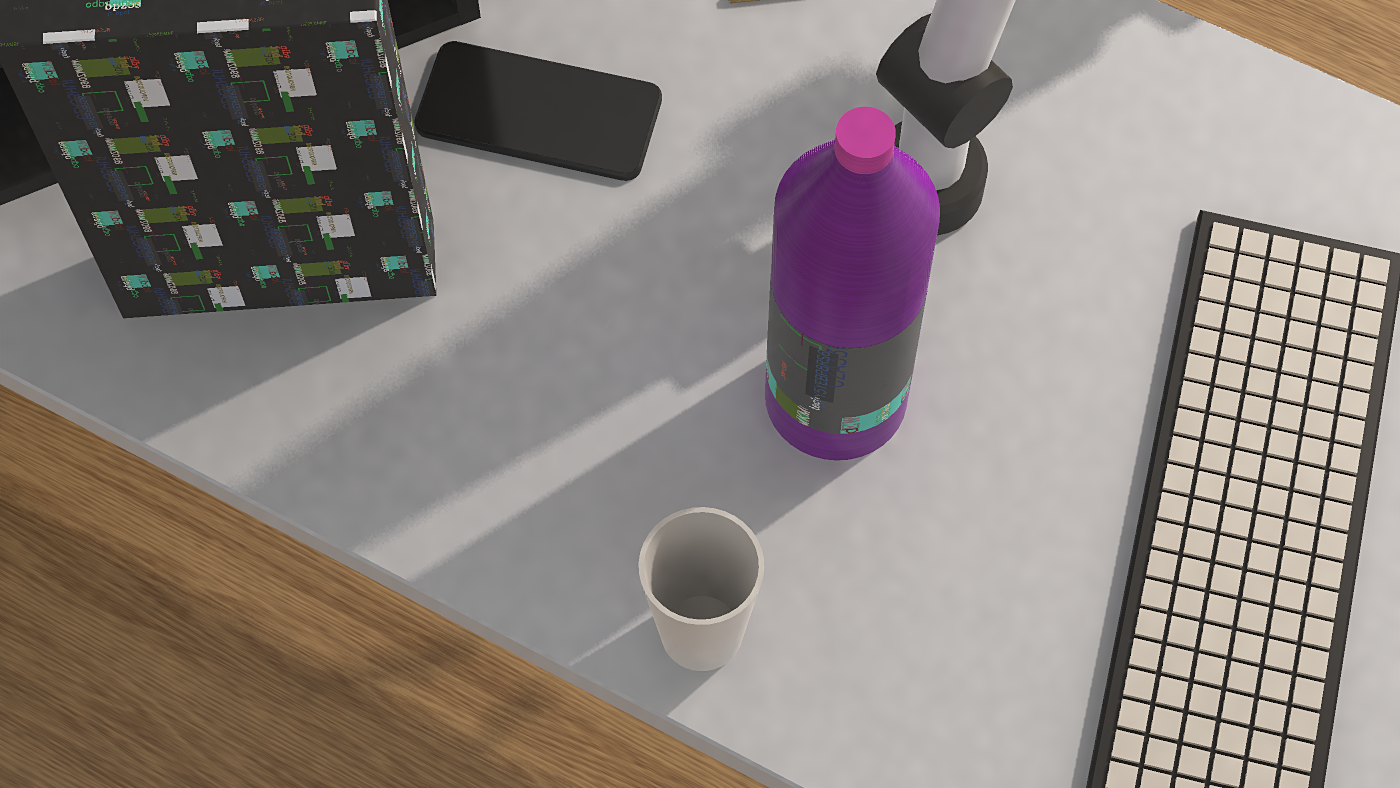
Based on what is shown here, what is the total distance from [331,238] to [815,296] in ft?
1.06

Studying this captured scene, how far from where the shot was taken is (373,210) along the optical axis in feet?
4.70

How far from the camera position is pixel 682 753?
81.07 inches

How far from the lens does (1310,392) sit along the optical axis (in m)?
1.49

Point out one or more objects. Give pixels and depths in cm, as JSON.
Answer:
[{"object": "bottle", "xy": [848, 289], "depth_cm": 128.3}, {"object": "phone", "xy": [539, 110], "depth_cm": 158.2}]

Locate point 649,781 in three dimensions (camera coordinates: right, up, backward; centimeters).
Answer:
(-4.2, -32.5, -204.9)

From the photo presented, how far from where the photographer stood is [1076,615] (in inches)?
56.83

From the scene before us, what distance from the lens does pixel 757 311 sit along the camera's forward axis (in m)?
1.53

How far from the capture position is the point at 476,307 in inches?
60.28

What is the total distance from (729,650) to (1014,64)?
0.46 m

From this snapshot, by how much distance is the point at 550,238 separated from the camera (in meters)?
1.55

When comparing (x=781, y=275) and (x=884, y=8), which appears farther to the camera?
(x=884, y=8)

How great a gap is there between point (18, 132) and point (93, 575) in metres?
0.65

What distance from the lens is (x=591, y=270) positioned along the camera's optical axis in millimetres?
1542

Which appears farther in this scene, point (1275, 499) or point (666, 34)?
point (666, 34)

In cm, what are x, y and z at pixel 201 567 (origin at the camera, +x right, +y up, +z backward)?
(-43.5, -15.1, -213.1)

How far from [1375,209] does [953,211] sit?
27.5 cm

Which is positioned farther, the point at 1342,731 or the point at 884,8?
the point at 884,8
